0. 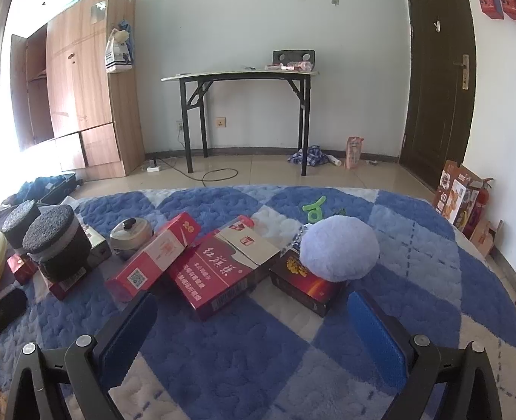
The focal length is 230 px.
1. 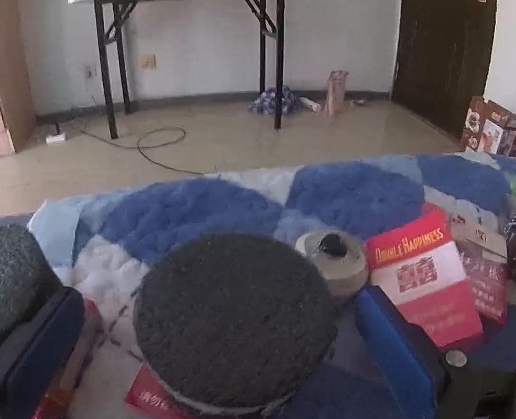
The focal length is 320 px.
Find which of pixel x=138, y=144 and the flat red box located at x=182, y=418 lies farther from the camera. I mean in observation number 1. pixel x=138, y=144
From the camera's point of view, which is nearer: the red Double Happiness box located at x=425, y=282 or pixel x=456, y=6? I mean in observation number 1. the red Double Happiness box located at x=425, y=282
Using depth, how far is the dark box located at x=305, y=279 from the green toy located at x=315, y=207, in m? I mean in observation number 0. 0.069 metres
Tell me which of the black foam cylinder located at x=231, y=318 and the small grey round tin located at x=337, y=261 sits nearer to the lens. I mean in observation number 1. the black foam cylinder
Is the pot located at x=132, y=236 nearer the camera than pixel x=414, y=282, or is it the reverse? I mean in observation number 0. pixel x=414, y=282
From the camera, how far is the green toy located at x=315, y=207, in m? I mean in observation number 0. 0.210 metres
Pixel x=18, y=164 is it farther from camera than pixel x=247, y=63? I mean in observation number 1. no
